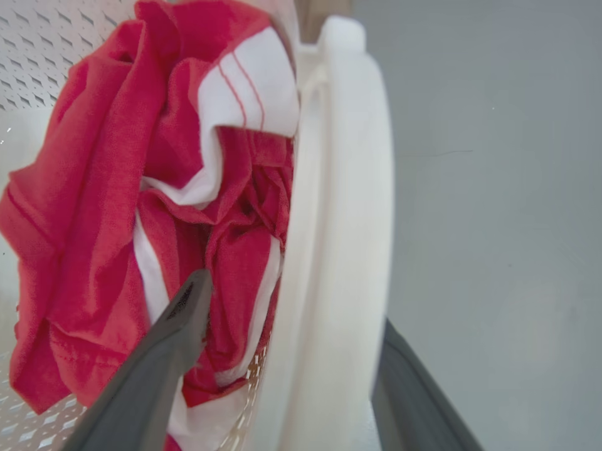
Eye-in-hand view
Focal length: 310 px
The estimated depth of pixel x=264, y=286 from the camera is 13 centimeters.
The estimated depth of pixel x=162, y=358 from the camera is 7 centimeters.
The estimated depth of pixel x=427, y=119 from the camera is 20 centimeters.
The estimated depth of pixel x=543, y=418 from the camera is 19 centimeters.
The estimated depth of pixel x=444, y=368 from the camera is 20 centimeters.
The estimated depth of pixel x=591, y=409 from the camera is 19 centimeters.
